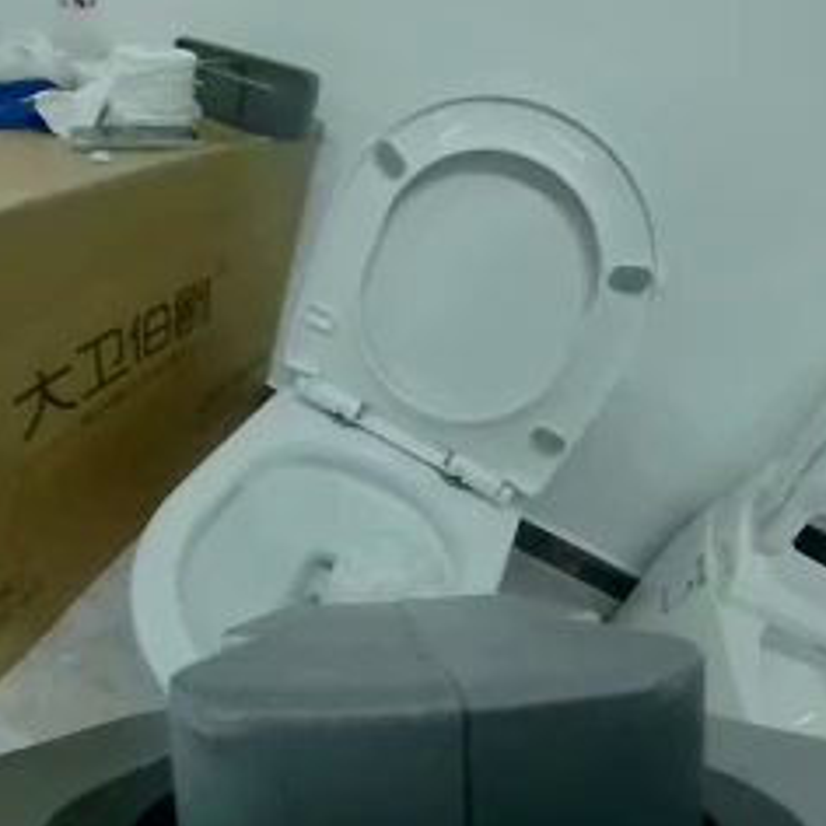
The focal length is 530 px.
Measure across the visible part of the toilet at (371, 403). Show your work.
Actual span ≈ 35.7 cm
Edges: (282, 353), (534, 496)
Span in pixels = √((534 - 282)² + (496 - 353)²) = 290 px
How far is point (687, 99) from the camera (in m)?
0.61
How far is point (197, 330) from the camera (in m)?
0.76
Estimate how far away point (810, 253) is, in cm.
65.8
